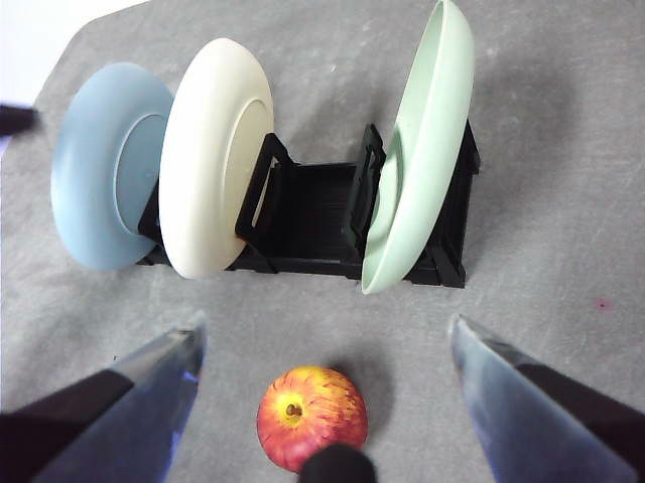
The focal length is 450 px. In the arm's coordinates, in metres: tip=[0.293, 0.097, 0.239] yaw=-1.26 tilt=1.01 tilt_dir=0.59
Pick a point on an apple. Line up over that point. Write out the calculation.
Apple: pixel (312, 408)
Going straight down, the gripper lands at: (458, 448)
Error right in the image ≈ -0.079 m
Error up in the image ≈ 0.018 m
Image right, in the arm's axes = (cos(yaw), sin(yaw)) = (cos(-1.26), sin(-1.26)) = (0.306, -0.952)
Image up, in the arm's axes = (-sin(yaw), cos(yaw)) = (0.952, 0.306)
Move = error right * image right + error up * image up = -0.079 * (0.306, -0.952) + 0.018 * (0.952, 0.306) = (-0.007, 0.081) m
Target = tip + move = (0.293, 0.097) + (-0.007, 0.081) = (0.286, 0.178) m
Distance to move = sqrt((-0.007)^2 + 0.081^2) = 0.081 m
Already lined up (within 0.02 m)? 0.081 >= 0.02, so no
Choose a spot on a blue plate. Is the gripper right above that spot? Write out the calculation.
Blue plate: pixel (111, 140)
Going straight down, the gripper lands at: (458, 448)
Error right in the image ≈ -0.230 m
Error up in the image ≈ 0.228 m
Image right, in the arm's axes = (cos(yaw), sin(yaw)) = (cos(-1.26), sin(-1.26)) = (0.306, -0.952)
Image up, in the arm's axes = (-sin(yaw), cos(yaw)) = (0.952, 0.306)
Move = error right * image right + error up * image up = -0.230 * (0.306, -0.952) + 0.228 * (0.952, 0.306) = (0.147, 0.289) m
Target = tip + move = (0.293, 0.097) + (0.147, 0.289) = (0.440, 0.386) m
Distance to move = sqrt(0.147^2 + 0.289^2) = 0.324 m
Lined up (within 0.02 m)? 0.324 >= 0.02, so no
